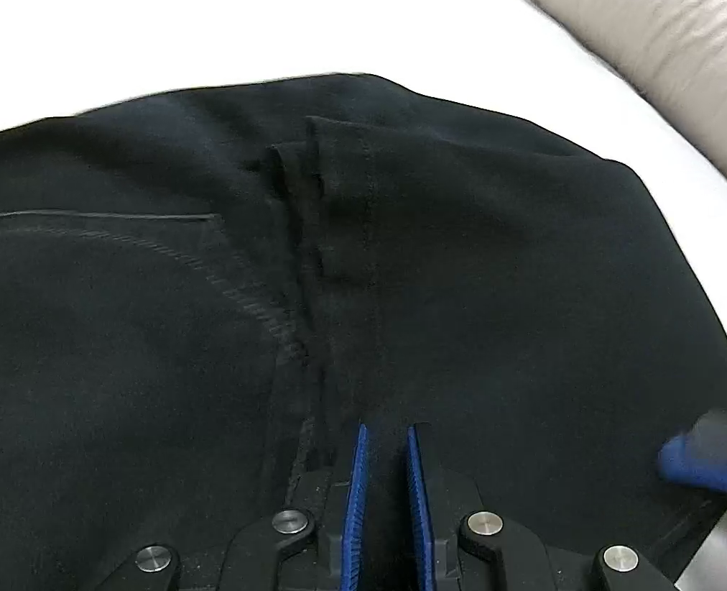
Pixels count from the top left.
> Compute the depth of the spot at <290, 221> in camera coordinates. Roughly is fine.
0.17 meters
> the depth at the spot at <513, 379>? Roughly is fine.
0.15 meters
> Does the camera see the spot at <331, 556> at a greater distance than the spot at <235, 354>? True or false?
false
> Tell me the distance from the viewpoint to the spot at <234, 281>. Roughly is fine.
0.15 meters
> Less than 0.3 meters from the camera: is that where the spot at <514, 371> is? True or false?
true
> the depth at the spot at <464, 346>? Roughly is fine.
0.16 meters
